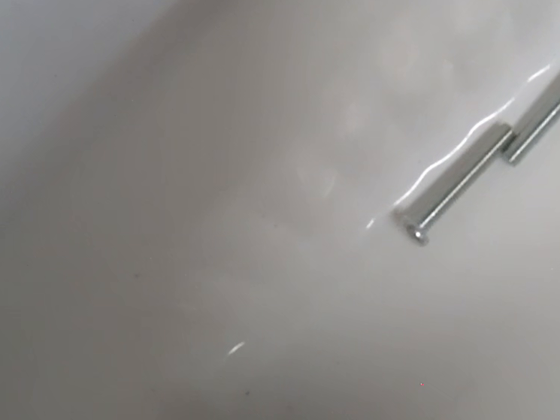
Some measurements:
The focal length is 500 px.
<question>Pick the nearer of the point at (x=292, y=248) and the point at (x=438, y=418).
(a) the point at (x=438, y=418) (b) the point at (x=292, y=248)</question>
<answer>(a)</answer>
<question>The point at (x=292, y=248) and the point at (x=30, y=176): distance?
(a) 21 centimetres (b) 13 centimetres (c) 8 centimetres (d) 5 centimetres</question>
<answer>(c)</answer>
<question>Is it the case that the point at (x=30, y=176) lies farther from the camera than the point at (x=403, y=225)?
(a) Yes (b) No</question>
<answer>(a)</answer>
